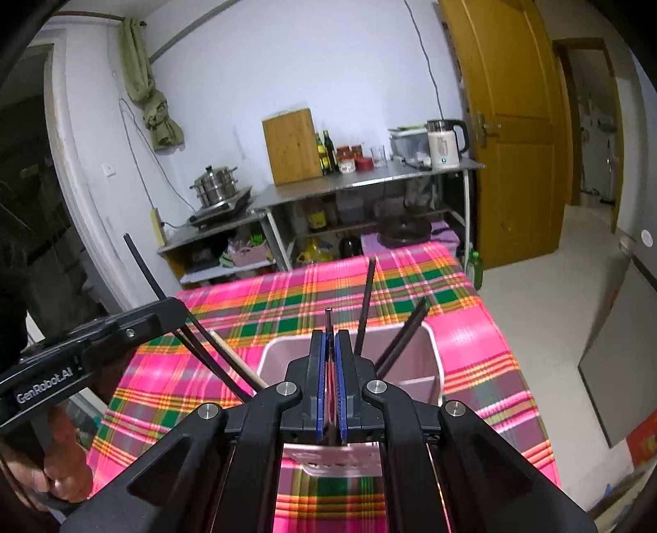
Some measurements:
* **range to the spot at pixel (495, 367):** 264 millimeters
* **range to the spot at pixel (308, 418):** 68 millimeters
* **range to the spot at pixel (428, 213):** 1402 millimeters
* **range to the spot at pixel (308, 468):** 223 millimeters
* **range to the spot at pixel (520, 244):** 1314 millimeters
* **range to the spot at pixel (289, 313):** 481 millimeters
